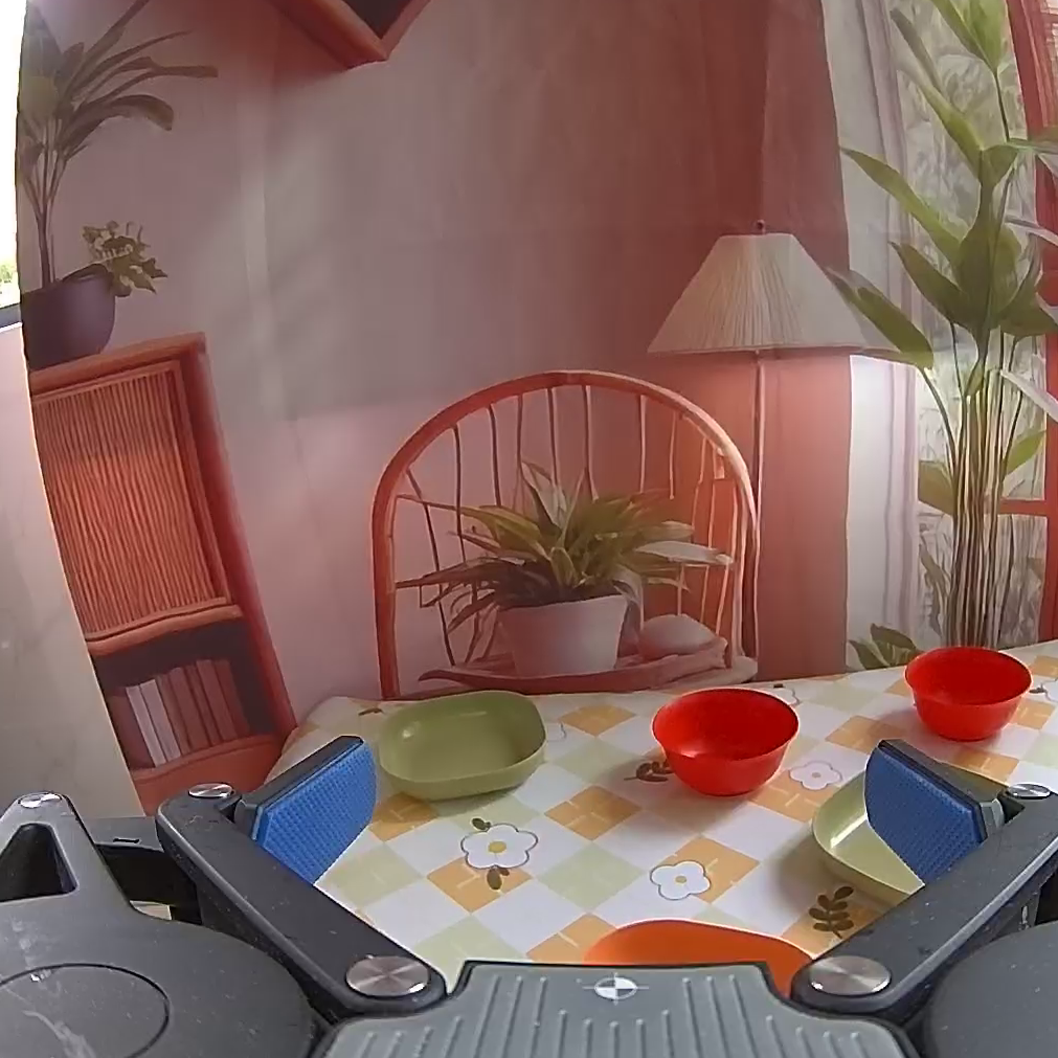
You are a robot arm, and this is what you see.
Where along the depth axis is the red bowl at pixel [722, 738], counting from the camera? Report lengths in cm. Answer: About 66.5 centimetres from the camera.
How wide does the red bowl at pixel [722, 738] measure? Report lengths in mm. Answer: It measures about 108 millimetres.
